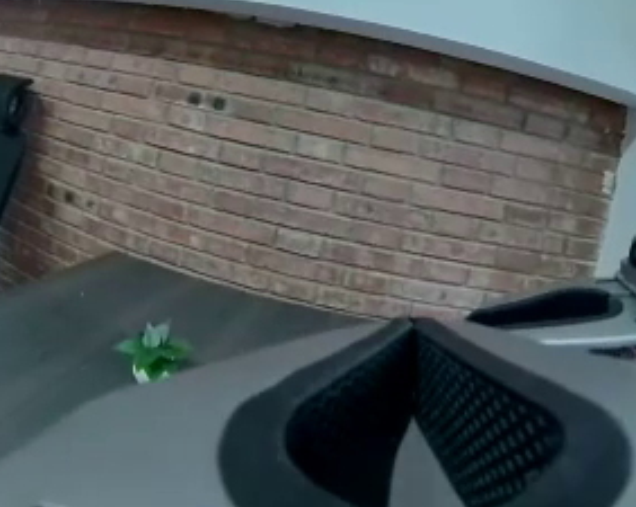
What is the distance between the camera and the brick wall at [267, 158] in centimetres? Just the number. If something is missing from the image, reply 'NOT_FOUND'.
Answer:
82.9
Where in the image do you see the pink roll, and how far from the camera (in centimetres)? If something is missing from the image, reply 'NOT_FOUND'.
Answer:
NOT_FOUND
